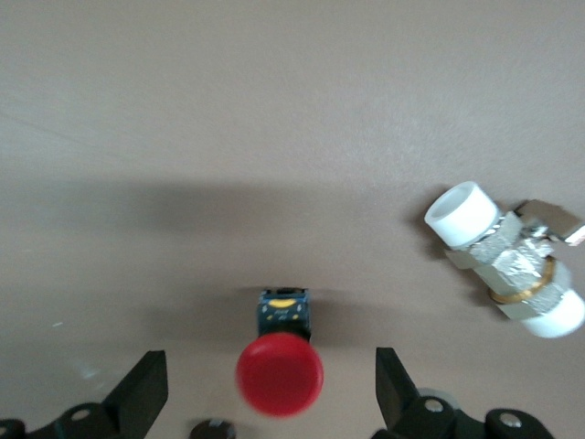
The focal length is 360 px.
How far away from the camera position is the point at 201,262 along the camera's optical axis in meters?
0.222

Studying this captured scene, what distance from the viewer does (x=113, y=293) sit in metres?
0.225

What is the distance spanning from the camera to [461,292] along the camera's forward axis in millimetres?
225

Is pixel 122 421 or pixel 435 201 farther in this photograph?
pixel 435 201

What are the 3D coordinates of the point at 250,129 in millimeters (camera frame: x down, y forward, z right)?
(-56, 211, -26)

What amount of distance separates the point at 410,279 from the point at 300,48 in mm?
154

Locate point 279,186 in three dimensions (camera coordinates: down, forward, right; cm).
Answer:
(-2.3, 21.5, -1.0)

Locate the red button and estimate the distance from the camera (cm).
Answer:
[281, 373], 15.1 cm

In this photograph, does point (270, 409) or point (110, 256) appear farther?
point (110, 256)

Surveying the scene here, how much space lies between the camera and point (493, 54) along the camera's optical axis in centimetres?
20.4

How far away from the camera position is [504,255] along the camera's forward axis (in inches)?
7.28

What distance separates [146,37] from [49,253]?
0.477 feet

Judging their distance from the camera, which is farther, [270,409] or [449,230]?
[449,230]

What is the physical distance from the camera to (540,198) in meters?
0.215

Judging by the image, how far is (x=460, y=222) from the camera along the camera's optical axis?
18.7 cm

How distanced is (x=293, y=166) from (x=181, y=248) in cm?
8.6

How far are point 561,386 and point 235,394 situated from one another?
0.217m

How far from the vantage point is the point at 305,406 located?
0.153 metres
